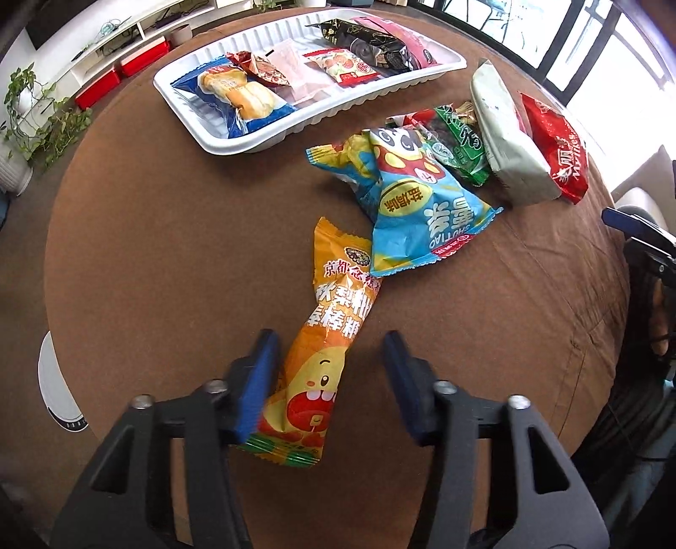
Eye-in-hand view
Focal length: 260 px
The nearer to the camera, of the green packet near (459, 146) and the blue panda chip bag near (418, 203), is the blue panda chip bag.
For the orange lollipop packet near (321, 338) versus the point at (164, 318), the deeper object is the point at (164, 318).
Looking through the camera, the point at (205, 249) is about 16.3 cm away.
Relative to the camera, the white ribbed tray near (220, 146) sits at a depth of 13.4 cm.
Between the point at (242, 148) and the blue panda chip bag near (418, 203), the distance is 10.5 cm.
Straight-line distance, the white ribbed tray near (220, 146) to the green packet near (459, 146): 16.8 cm.
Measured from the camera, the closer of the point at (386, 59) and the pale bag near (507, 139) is the pale bag near (507, 139).
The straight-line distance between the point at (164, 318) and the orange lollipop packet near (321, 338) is 11.5 cm.
